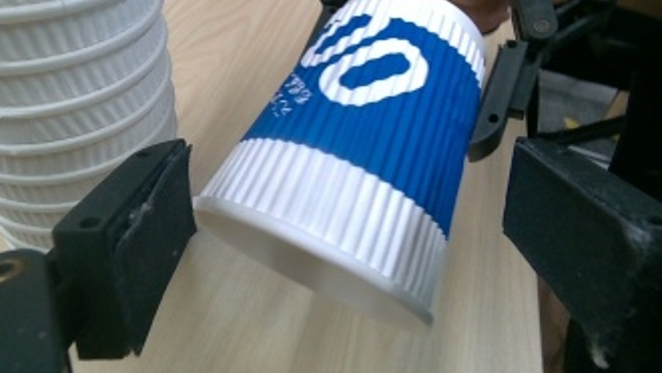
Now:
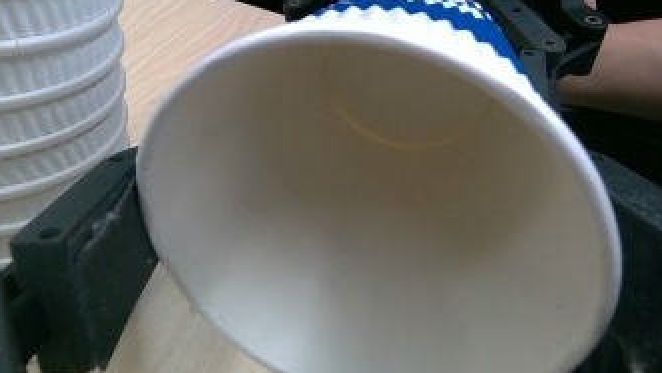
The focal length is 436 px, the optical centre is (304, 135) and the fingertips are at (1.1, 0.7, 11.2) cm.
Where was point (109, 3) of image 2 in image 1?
out of view
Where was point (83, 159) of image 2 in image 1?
[132, 111]
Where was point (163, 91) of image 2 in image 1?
[202, 34]
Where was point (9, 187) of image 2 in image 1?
[69, 139]
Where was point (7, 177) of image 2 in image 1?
[66, 130]
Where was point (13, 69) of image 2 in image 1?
[62, 28]
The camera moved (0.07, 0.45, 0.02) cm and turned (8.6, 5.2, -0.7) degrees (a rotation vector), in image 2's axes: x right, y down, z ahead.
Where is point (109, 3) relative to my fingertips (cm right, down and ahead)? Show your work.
Same point in image 1: out of view, so can't triangulate
Depth by eye ~ 12.5 cm
Right of the camera = (x - centre x) * depth / focal length = (109 - 304) * 12.5 / 436 = -5.6 cm
Down from the camera = (y - centre y) * depth / focal length = (3 - 135) * 12.5 / 436 = -3.8 cm
From the fingertips = (right, down, depth) - fingertips = (-5.6, -3.8, 12.5) - (1.1, 0.7, 11.2) = (-6.7, -4.5, 1.3) cm
Would the fingertips close on that exact spot? no
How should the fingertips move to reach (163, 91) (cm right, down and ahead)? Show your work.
Same point in image 1: (202, 34)
Lens distortion: small
Without the rotation = (202, 34) rotated by (-8.6, -5.2, 0.7) degrees = (163, 98)
Disparity in y = 98 - 91 = 7 px, too small to triangulate
Depth by eye ~ 34.7 cm
Right of the camera = (x - centre x) * depth / focal length = (163 - 304) * 34.7 / 436 = -11.2 cm
Down from the camera = (y - centre y) * depth / focal length = (91 - 135) * 34.7 / 436 = -3.5 cm
From the fingertips = (right, down, depth) - fingertips = (-11.2, -3.5, 34.7) - (1.1, 0.7, 11.2) = (-12.3, -4.2, 23.5) cm
Would the fingertips close on that exact spot? no
